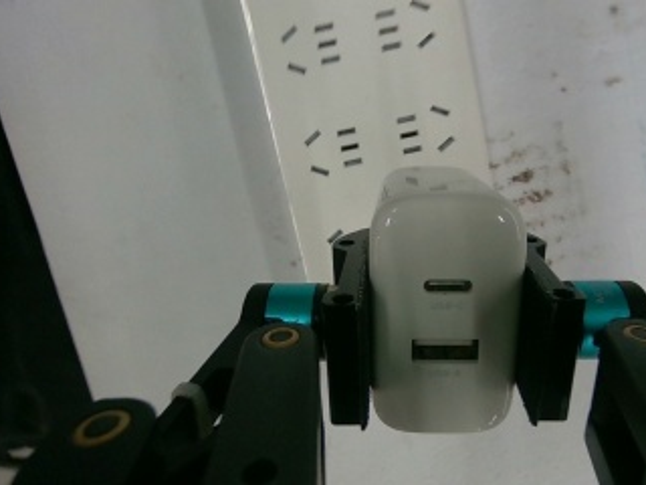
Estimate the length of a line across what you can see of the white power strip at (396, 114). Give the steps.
True size ≈ 8.5 cm
Edge pixels: (275, 143), (478, 95)
Size in pixels = sqrt((478 - 275)^2 + (143 - 95)^2) = 209 px
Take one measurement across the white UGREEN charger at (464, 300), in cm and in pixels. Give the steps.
True size ≈ 2.9 cm
Edge pixels: (374, 300), (519, 300)
Size in pixels = 519 - 374 = 145 px
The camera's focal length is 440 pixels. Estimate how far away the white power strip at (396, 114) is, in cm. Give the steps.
Depth = focal length * true size / size in pixels = 440 * 8.5 / 209 = 17.9 cm
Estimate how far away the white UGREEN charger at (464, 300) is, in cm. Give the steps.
Depth = focal length * true size / size in pixels = 440 * 2.9 / 145 = 8.8 cm
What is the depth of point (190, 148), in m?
0.21
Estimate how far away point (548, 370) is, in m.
0.08
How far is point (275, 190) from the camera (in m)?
0.21
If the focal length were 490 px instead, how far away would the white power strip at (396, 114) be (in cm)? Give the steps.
Depth = focal length * true size / size in pixels = 490 * 8.5 / 209 = 19.9 cm
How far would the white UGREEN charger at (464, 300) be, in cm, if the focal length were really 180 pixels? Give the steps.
Depth = focal length * true size / size in pixels = 180 * 2.9 / 145 = 3.6 cm
